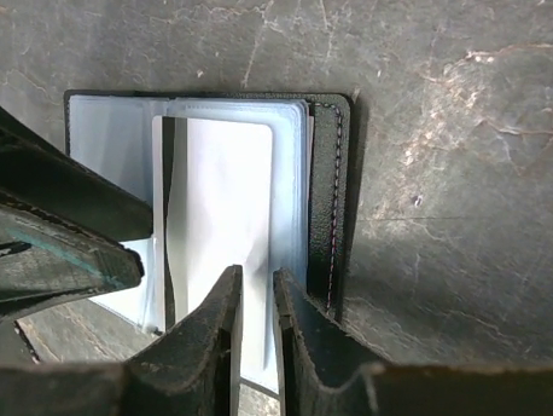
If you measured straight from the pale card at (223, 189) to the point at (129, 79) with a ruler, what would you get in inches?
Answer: About 3.1 inches, straight-line.
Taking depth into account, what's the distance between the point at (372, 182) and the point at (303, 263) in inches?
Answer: 1.2 inches or so.
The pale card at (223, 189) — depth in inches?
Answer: 6.2 inches, roughly.
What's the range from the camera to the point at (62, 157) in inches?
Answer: 6.8 inches.
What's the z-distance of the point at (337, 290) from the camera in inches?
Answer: Close to 5.7 inches.
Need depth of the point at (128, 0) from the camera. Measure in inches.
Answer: Roughly 7.7 inches from the viewpoint.
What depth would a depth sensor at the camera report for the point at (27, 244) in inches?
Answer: The camera is 5.6 inches from the point at (27, 244).
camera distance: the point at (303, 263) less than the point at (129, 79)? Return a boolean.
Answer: True
